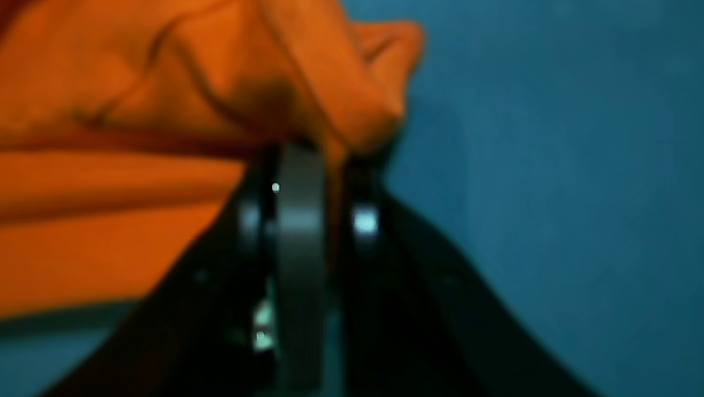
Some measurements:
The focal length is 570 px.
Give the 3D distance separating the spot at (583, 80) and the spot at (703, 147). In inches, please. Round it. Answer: About 1in
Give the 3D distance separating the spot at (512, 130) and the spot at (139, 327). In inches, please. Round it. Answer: About 3in
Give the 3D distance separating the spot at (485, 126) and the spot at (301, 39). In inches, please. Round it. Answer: About 2in
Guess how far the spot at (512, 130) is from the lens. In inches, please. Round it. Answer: About 5in
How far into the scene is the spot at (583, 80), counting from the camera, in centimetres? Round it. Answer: About 12cm
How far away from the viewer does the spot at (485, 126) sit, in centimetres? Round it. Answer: About 12cm
